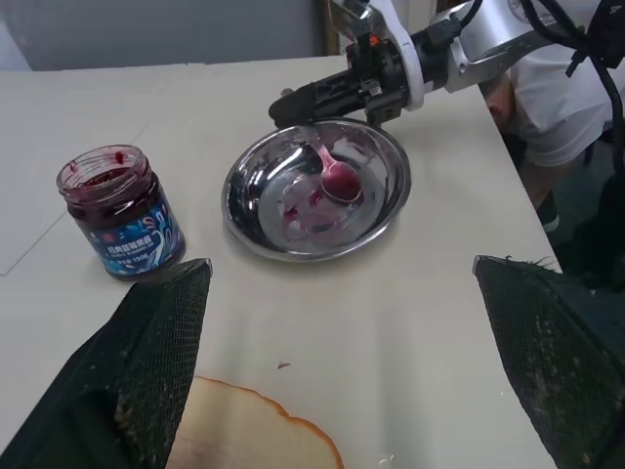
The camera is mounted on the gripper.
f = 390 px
Input: Which one is deeper in the image, the point at column 567, row 382 or the spoon at column 334, row 176? Reply in plain English.
Output: That would be the spoon at column 334, row 176.
Input: Give me the direct distance from the point at column 351, row 182 to the spoon at column 334, row 176. Reply in plain English.
Output: I get 1.4 cm.
Input: What's farther from the viewpoint: the point at column 562, row 113 or the point at column 569, row 356? Reply in plain English.
Output: The farther one is the point at column 562, row 113.
Input: I need to know: is the point at column 351, row 182 over 10 cm from the camera? (Y/N)
Output: Y
Input: how far away is the point at column 163, row 207 from the camera in this shot
Reply in plain English.
Output: Maybe 25.5 cm.
